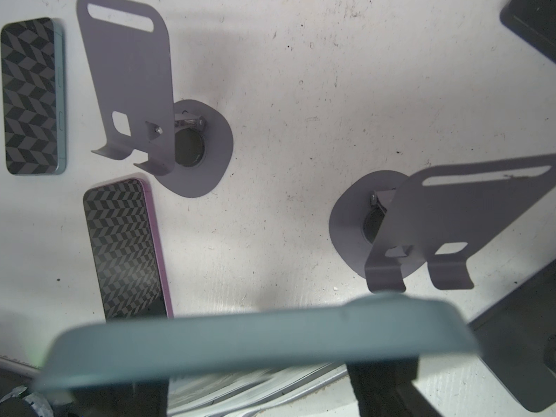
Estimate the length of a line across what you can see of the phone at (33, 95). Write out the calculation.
Physical span ≈ 6.9 cm
Endpoints: (2, 97), (64, 95)
Span in the image = √((64 - 2)² + (97 - 95)²) = 62 px
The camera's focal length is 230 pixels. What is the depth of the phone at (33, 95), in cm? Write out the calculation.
Distance = focal length · physical span / span in the image = 230 · 6.9 / 62 = 25.6 cm
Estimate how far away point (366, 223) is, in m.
0.196
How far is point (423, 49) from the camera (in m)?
0.194
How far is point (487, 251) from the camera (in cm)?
18.8
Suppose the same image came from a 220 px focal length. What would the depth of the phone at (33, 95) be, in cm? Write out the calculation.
Distance = focal length · physical span / span in the image = 220 · 6.9 / 62 = 24.5 cm
